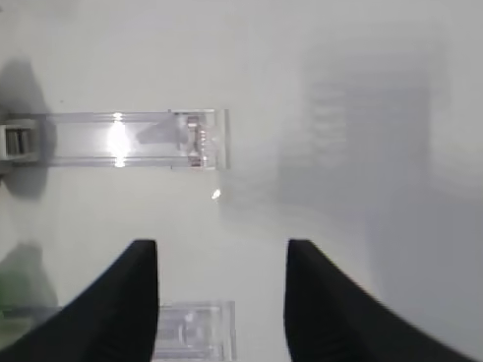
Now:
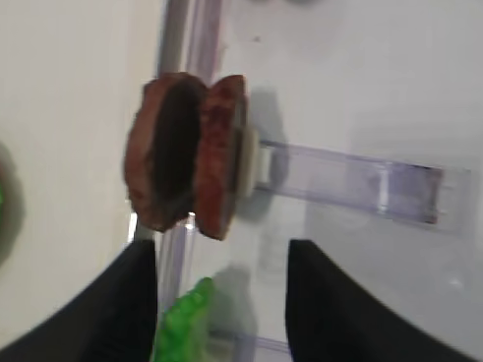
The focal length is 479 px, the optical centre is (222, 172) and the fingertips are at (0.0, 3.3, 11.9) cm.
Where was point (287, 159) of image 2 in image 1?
[53, 128]
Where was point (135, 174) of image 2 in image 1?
out of view
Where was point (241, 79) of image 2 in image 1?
out of view
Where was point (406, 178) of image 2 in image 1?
[170, 126]
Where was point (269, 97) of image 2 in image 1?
[25, 68]
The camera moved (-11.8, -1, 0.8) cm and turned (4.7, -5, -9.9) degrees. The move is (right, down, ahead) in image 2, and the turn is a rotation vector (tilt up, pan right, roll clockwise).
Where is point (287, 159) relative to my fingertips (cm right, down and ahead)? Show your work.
Same point in image 1: (53, 128)
Lens distortion: small
Corrected for the turn = (53, 128) rotated by (-4.7, 5, 9.9) degrees = (106, 144)
Disparity in x = 106 - 287 = -181 px
Pixels from centre = 106 - 222 = -116 px
Depth = (focal length × move right - pixels from centre × move ahead) / disparity = (479 × (-11.8) - (-116) × 0.8) / (-181) = (-5652.2 - (-92.8)) / (-181) = -5559.4 / (-181) = 30.7 cm
Right of the camera = (x - centre x) × depth / focal length = (287 - 222) × 30.7 / 479 = 4.2 cm
Down from the camera = (y - centre y) × depth / focal length = (159 - 172) × 30.7 / 479 = -0.8 cm
From the fingertips = (right, down, depth) - fingertips = (4.2, -0.8, 30.7) - (0.0, 3.3, 11.9) = (4.2, -4.1, 18.8) cm
If I closed now, would that point be between the fingertips? no
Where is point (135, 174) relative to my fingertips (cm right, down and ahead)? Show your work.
Same point in image 1: out of view, so can't triangulate
Estimated depth ≈ 22.9 cm
Right of the camera = (x - centre x) × depth / focal length = (135 - 222) × 22.9 / 479 = -4.2 cm
Down from the camera = (y - centre y) × depth / focal length = (174 - 172) × 22.9 / 479 = 0.1 cm
From the fingertips = (right, down, depth) - fingertips = (-4.2, 0.1, 22.9) - (0.0, 3.3, 11.9) = (-4.2, -3.2, 11.0) cm
If I closed now, would that point be between the fingertips? no
